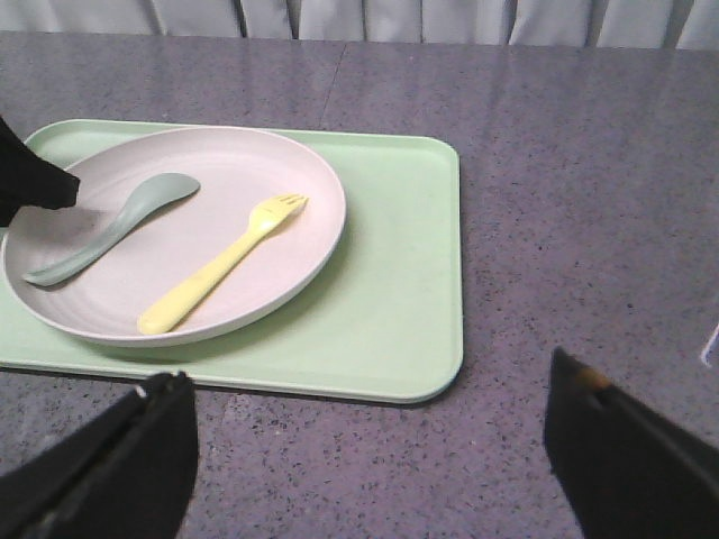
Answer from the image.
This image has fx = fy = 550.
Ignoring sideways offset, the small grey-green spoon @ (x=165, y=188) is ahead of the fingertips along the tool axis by 12.3 in.
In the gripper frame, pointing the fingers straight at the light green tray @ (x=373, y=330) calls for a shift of 0.2 in to the right and 3.5 in down.
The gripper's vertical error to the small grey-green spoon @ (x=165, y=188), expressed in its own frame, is 1.1 in down.
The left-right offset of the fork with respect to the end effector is 4.7 in to the left.
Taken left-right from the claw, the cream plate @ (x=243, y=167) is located 3.9 in to the left.
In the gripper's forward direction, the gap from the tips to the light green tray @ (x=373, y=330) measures 7.8 in.
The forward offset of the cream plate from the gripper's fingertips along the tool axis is 13.8 in.
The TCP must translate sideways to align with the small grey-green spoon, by 5.9 in to the left.
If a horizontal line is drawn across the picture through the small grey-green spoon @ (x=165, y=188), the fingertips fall below it.
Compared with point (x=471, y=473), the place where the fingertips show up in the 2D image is higher.
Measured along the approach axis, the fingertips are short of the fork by 8.1 in.
